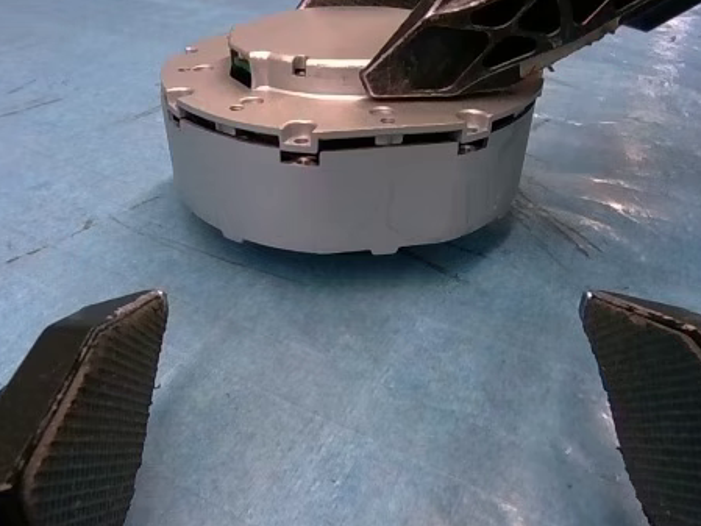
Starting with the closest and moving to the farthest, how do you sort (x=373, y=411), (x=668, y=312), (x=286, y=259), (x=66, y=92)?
(x=668, y=312) < (x=373, y=411) < (x=286, y=259) < (x=66, y=92)

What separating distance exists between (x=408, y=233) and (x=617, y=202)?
82mm

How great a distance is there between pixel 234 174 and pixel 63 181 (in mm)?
80

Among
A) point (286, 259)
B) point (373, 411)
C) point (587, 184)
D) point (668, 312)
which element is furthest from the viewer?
point (587, 184)

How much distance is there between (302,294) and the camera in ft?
0.46

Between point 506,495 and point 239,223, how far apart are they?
0.07 meters

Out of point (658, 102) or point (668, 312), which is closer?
point (668, 312)

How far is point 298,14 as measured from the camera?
156 mm

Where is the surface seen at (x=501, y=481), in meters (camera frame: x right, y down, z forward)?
(0.025, 0.036, 0.102)

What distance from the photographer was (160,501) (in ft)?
0.31

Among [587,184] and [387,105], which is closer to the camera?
[387,105]

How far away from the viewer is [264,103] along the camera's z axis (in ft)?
0.40

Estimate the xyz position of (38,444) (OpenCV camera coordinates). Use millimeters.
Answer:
(-32, 18, 60)

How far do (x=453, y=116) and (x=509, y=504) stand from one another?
0.07 meters

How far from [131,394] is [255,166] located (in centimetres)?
5.3

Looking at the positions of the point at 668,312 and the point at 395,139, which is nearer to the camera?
the point at 668,312

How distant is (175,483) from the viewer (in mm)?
99

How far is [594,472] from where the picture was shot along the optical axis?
0.10 meters

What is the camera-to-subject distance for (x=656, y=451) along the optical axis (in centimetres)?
8.3

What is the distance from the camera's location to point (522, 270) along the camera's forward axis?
0.15 meters

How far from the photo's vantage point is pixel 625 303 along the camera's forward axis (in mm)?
93

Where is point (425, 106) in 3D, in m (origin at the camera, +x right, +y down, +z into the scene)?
(0.015, -0.031, 0.123)

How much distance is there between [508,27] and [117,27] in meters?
0.25
